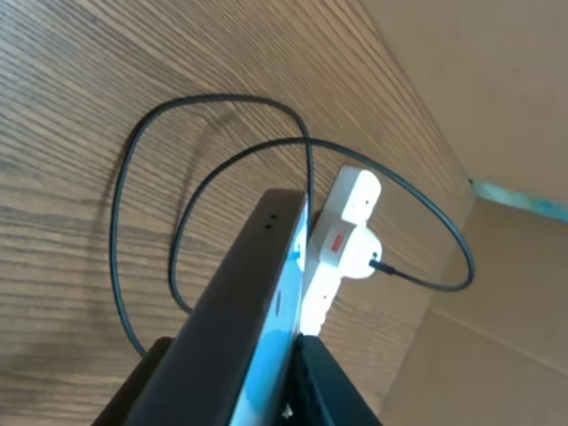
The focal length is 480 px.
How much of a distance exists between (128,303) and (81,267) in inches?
2.12

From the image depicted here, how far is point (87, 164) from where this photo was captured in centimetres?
27.8

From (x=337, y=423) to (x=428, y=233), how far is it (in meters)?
0.71

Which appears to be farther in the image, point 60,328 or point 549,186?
point 549,186

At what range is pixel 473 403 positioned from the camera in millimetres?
783

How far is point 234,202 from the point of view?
39.4cm

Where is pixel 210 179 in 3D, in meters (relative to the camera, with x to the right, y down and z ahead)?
(-0.053, -0.024, 0.334)

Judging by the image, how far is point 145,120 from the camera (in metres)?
0.30

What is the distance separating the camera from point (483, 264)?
0.84 meters

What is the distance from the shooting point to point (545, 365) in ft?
2.47

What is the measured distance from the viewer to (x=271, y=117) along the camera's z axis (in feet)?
1.30

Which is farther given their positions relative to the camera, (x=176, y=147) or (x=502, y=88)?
(x=502, y=88)

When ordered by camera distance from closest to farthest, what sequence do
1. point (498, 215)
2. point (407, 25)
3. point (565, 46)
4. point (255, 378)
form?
point (255, 378) → point (565, 46) → point (407, 25) → point (498, 215)

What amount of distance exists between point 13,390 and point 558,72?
49.4cm

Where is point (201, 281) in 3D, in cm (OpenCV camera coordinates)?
(-7.0, 5.7, 39.2)

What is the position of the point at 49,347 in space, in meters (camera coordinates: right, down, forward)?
(-0.154, 0.088, 0.296)

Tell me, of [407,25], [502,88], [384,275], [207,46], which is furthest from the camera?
[384,275]

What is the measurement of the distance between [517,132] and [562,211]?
0.27 m

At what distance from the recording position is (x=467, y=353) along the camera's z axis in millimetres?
809

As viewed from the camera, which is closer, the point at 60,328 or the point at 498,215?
the point at 60,328

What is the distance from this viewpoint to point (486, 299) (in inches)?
32.31

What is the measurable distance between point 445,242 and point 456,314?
12.1cm

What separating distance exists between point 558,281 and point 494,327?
116 mm
